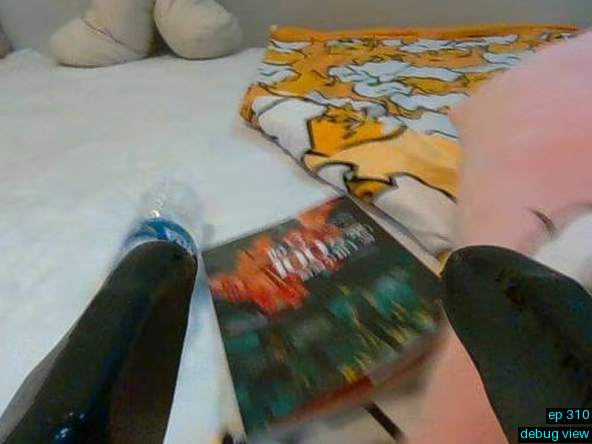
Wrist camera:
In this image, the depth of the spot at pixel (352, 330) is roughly 0.289 m.
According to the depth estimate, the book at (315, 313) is 0.314 m from the camera.
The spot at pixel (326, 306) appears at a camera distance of 0.315 m.
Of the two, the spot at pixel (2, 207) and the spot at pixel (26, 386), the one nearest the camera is the spot at pixel (26, 386).
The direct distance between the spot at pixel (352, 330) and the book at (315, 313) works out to 0.033 m.
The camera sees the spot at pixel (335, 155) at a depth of 0.528 m.
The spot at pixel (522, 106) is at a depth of 0.310 m.
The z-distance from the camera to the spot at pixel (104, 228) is 0.477 m.
